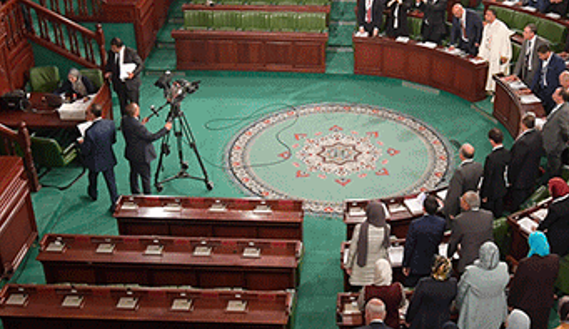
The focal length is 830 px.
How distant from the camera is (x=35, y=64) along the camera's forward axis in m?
12.8

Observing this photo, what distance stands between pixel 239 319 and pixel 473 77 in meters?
7.07

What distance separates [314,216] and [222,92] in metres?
4.04

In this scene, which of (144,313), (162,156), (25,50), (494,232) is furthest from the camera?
(25,50)

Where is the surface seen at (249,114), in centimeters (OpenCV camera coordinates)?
(-52, -76, 1258)

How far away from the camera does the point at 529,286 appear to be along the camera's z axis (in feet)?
22.3

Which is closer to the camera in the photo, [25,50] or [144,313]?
[144,313]

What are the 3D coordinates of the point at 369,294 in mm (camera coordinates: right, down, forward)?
(730, 1105, 7004)

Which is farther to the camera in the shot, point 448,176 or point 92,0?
point 92,0

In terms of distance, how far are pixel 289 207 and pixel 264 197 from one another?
111 centimetres

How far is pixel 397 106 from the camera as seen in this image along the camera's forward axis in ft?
42.1

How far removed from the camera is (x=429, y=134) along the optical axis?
11.9m

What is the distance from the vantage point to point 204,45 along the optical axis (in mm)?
13936

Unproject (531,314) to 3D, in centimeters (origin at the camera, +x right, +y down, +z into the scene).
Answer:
(213, 129, 701)

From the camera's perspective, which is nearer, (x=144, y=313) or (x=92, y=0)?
(x=144, y=313)

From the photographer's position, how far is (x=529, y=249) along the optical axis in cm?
746

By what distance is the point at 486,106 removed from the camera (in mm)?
12632

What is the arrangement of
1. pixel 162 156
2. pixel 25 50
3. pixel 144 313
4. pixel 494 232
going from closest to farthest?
1. pixel 144 313
2. pixel 494 232
3. pixel 162 156
4. pixel 25 50

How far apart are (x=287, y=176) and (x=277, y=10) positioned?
4.16 m

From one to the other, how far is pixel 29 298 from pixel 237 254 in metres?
1.89

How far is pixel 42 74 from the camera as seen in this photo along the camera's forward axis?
11830mm

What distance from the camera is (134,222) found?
8713 millimetres

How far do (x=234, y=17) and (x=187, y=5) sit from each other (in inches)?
33.3
